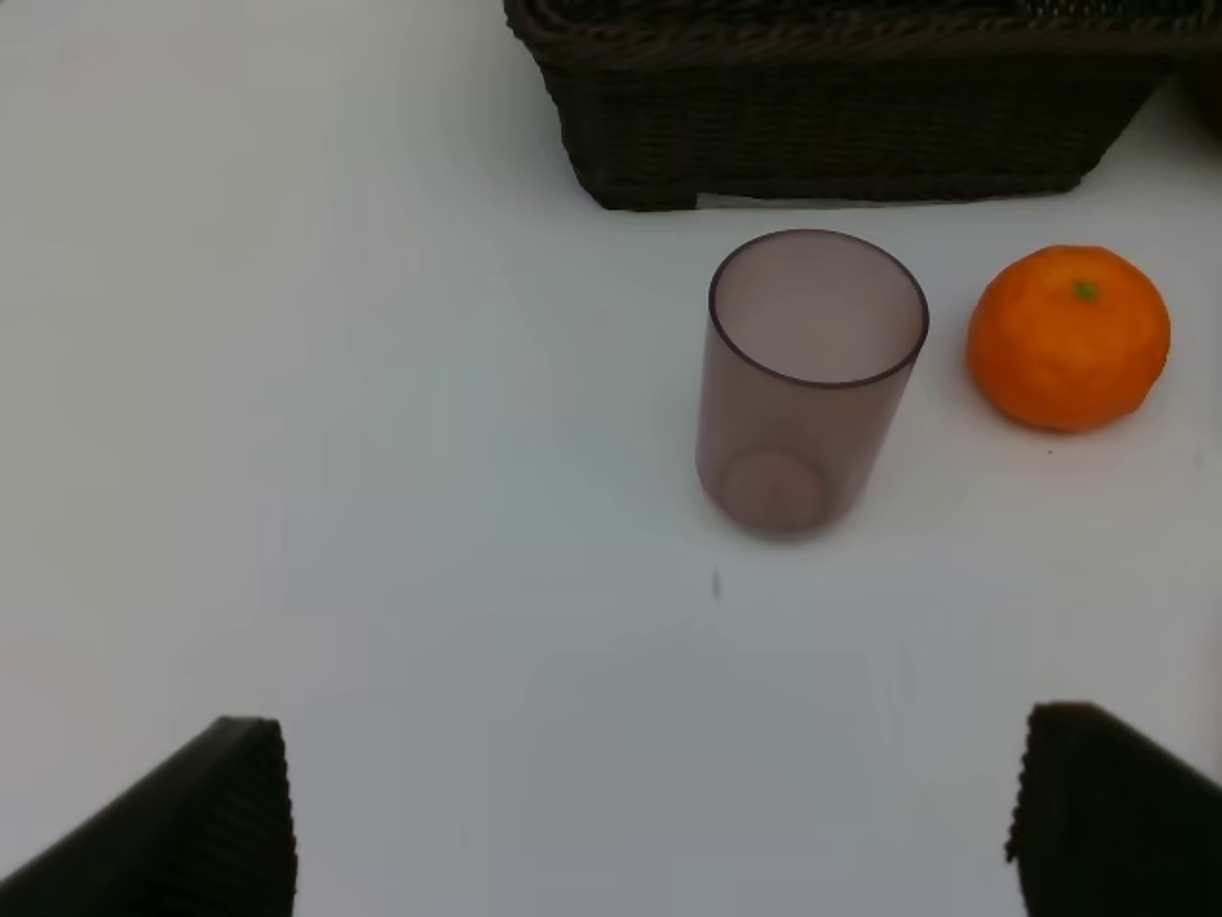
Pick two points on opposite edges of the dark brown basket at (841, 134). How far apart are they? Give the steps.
Actual span ≈ 24.0 cm
Opposite edges: (556, 106), (1142, 106)
Apparent span = 1142 - 556 = 586 px
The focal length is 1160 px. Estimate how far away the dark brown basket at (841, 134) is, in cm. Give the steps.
Distance = focal length × actual span / apparent span = 1160 × 24.0 / 586 = 47.5 cm
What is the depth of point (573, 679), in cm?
40.0
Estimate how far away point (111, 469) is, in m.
0.450
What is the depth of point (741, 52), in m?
0.446
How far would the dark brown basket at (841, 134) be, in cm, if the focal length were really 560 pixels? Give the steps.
Distance = focal length × actual span / apparent span = 560 × 24.0 / 586 = 22.9 cm
